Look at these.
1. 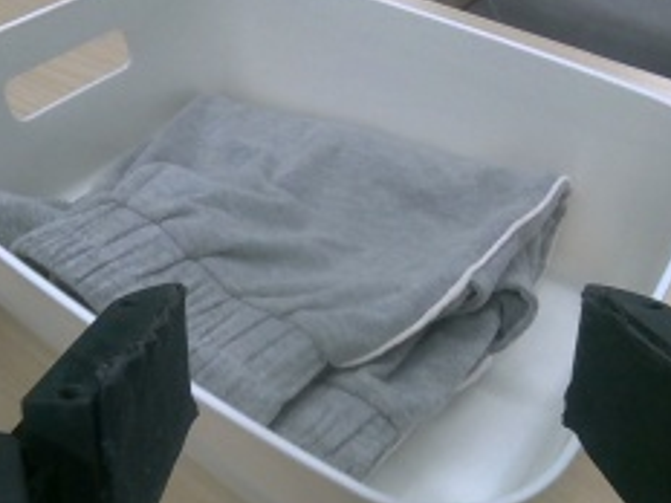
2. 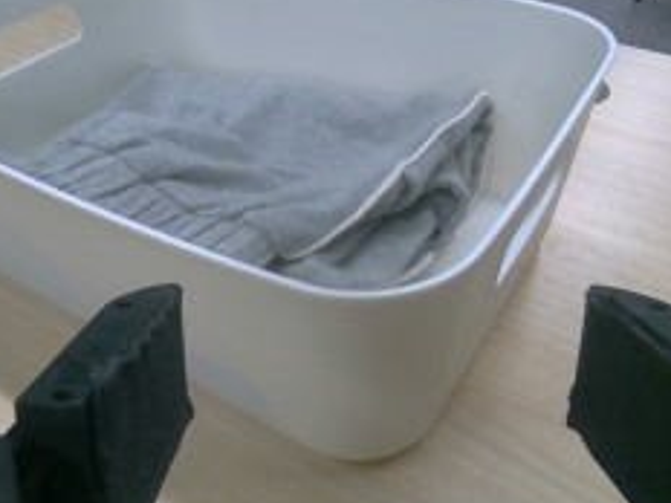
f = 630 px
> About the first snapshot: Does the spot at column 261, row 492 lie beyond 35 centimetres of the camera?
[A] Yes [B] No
B
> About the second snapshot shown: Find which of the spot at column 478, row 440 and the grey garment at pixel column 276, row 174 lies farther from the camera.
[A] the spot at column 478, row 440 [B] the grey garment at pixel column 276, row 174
B
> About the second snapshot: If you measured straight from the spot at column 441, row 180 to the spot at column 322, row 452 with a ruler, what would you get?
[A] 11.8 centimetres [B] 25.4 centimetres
A
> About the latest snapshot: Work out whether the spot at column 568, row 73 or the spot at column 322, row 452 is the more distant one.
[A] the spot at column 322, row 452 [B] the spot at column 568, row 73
B
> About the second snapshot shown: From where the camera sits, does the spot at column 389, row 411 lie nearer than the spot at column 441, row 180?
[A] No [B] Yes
B
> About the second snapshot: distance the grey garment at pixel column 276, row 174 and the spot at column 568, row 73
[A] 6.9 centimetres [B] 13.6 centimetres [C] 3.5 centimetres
B
